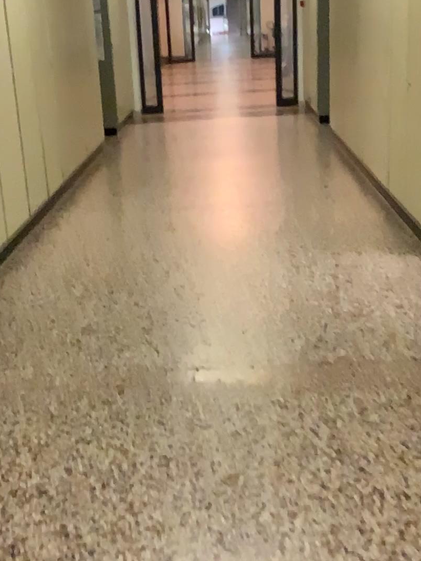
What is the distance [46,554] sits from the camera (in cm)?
242

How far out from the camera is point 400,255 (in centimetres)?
502

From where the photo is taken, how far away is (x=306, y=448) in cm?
295

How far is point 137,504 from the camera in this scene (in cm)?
266

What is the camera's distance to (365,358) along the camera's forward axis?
3.66m

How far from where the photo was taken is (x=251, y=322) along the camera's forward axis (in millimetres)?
4141

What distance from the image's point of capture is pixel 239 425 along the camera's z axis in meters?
3.14

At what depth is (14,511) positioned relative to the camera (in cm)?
263

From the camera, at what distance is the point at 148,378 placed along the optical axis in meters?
3.58
